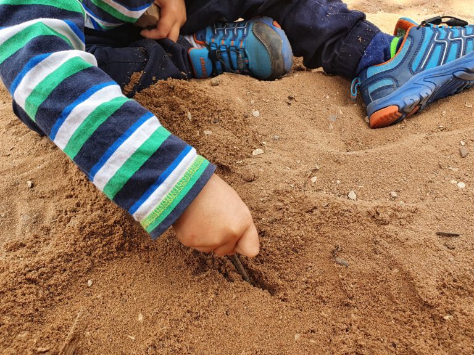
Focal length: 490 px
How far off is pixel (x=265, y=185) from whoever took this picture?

523 millimeters, roughly.

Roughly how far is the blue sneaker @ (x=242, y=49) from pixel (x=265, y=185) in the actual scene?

Around 280 millimeters, point to point.

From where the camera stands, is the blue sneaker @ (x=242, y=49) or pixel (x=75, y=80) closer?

Pixel (x=75, y=80) is the nearer one.

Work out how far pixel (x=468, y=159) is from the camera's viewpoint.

Around 527 millimeters.

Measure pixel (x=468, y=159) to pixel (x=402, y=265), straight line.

Looks like 163 millimeters.

